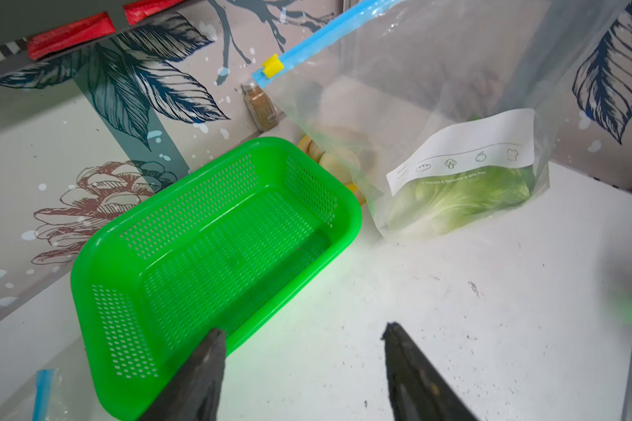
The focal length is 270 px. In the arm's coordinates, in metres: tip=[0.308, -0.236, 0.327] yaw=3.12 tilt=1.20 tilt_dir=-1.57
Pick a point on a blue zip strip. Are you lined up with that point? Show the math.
Blue zip strip: pixel (44, 376)
Going straight down, the gripper lands at: (317, 410)
Error right in the picture ≈ -0.279 m
Error up in the picture ≈ 0.019 m
Picture right, in the arm's axes = (cos(yaw), sin(yaw)) = (cos(3.12), sin(3.12)) = (-1.000, 0.022)
Picture up, in the arm's axes = (-sin(yaw), cos(yaw)) = (-0.022, -1.000)
Move = error right × picture right + error up × picture up = -0.279 × (-1.000, 0.022) + 0.019 × (-0.022, -1.000) = (0.279, -0.025) m
New position = tip + move = (0.308, -0.236) + (0.279, -0.025) = (0.587, -0.261) m
Length of the move = √(0.279² + (-0.025)²) = 0.280 m
Lined up (within 0.02 m)? 0.280 ≥ 0.02, so no
